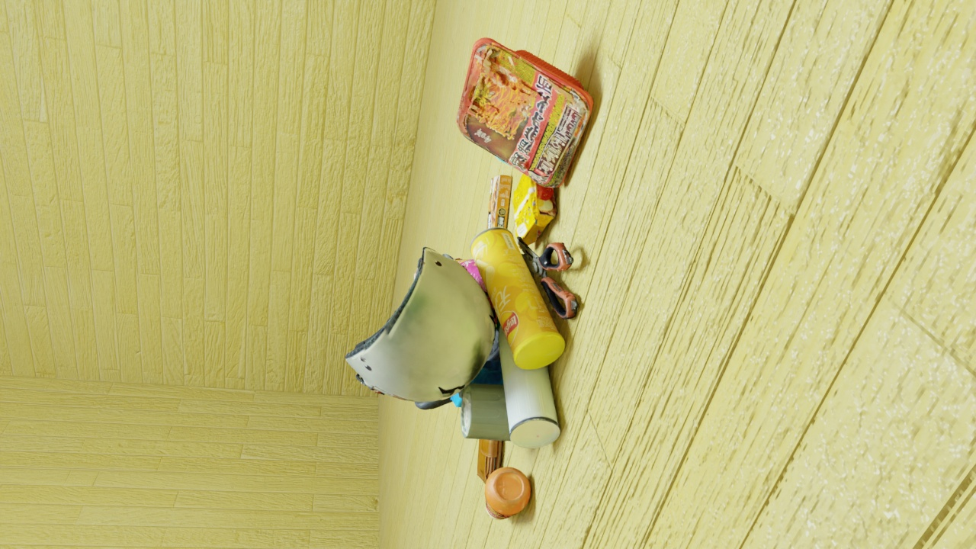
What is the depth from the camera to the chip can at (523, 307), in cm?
97.8
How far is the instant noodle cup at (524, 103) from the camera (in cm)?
96.6
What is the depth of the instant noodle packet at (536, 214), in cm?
106.6
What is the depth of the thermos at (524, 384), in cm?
98.7
